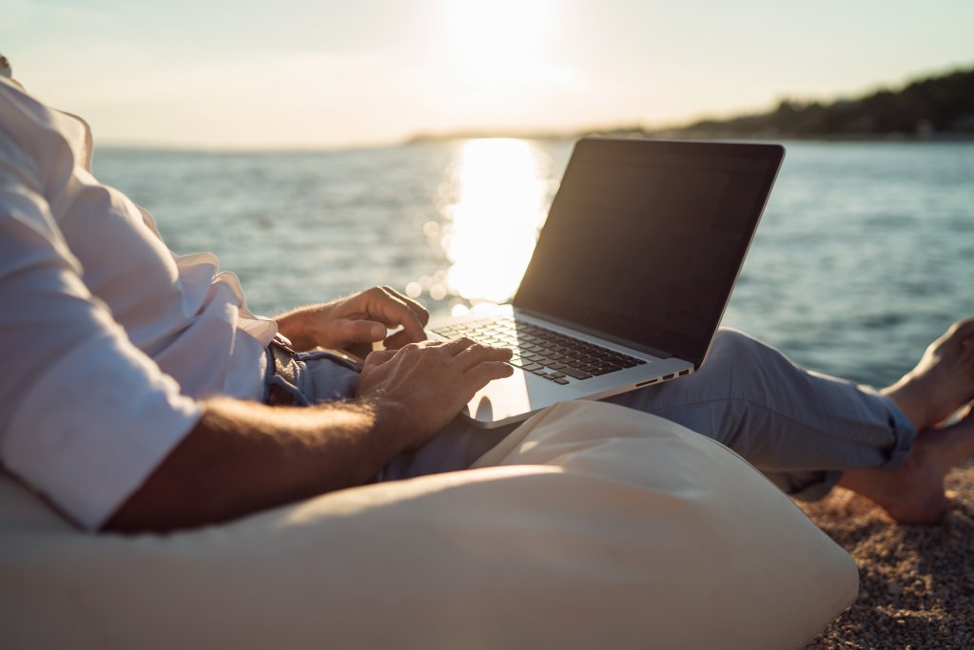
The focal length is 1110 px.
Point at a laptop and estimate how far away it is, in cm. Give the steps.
Location: (622, 272)
Endpoints: (477, 423), (748, 143)
Size in pixels = sqrt((748 - 477)**2 + (423 - 143)**2) = 390 px
Real size ~ 36.3 cm
Distance = focal length * real size / size in pixels = 1110 * 36.3 / 390 = 103.3 cm
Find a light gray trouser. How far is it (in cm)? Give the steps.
Location: (738, 418)
Endpoints: (383, 469), (902, 414)
Size in pixels = sqrt((902 - 383)**2 + (469 - 414)**2) = 522 px
Real size ~ 46.7 cm
Distance = focal length * real size / size in pixels = 1110 * 46.7 / 522 = 99.3 cm
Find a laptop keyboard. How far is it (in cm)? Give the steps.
Location: (543, 350)
Endpoints: (433, 330), (643, 363)
Size in pixels = sqrt((643 - 433)**2 + (363 - 330)**2) = 213 px
Real size ~ 19.3 cm
Distance = focal length * real size / size in pixels = 1110 * 19.3 / 213 = 100.6 cm
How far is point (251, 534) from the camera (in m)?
0.669
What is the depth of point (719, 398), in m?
0.955
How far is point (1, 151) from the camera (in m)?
0.678
